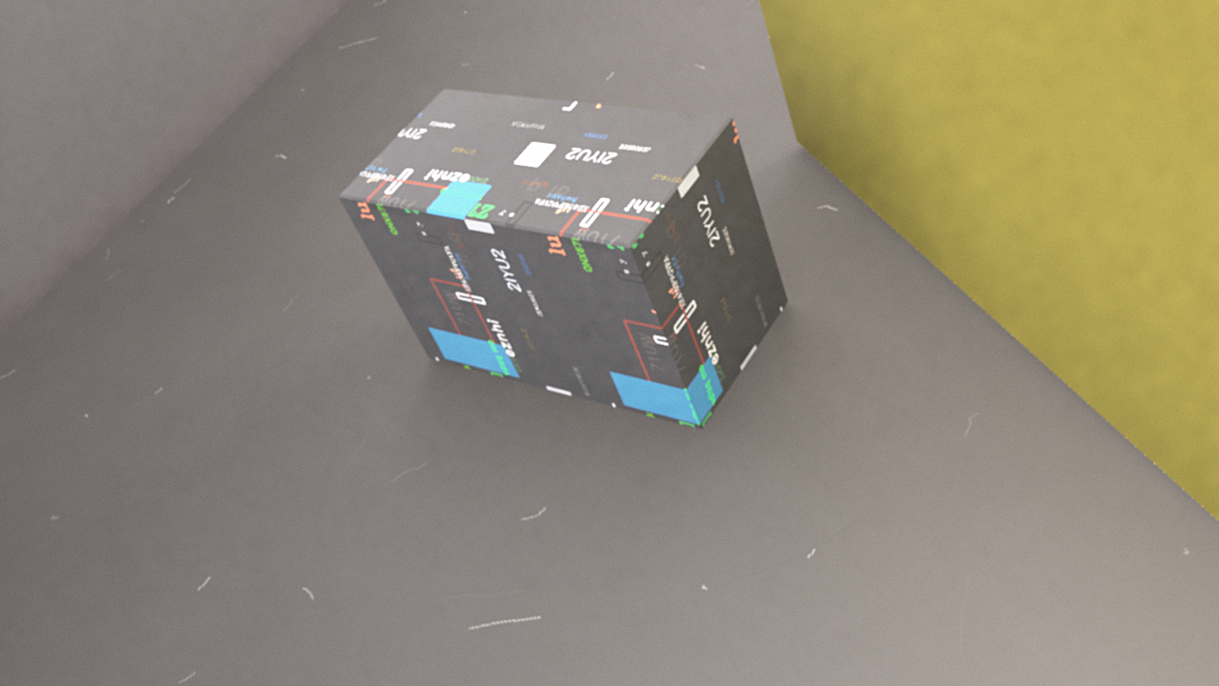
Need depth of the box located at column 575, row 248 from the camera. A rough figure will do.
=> It's 39 centimetres away.
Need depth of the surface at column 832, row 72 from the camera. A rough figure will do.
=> It's 45 centimetres away.
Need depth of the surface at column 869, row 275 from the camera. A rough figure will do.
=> It's 46 centimetres away.
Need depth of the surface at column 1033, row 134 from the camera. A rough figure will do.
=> It's 34 centimetres away.
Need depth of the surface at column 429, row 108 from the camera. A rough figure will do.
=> It's 47 centimetres away.
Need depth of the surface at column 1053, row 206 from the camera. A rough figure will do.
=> It's 34 centimetres away.
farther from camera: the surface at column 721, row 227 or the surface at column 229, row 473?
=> The surface at column 229, row 473 is farther.
